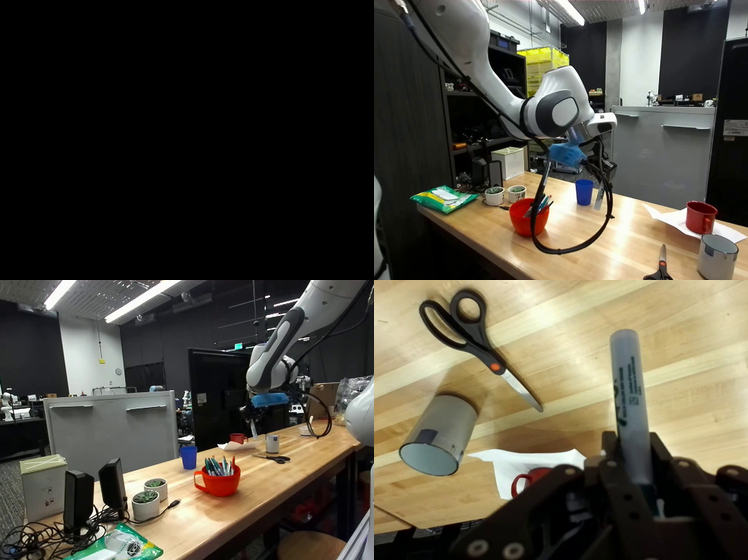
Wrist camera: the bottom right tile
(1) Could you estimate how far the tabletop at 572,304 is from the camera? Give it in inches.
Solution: 12
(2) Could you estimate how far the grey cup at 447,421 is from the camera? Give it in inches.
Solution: 15
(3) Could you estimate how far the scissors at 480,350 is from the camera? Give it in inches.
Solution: 13
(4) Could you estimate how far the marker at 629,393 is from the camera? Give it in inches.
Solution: 6
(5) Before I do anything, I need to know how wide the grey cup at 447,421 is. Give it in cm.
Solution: 7
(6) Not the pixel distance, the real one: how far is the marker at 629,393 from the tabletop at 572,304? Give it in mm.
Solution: 189
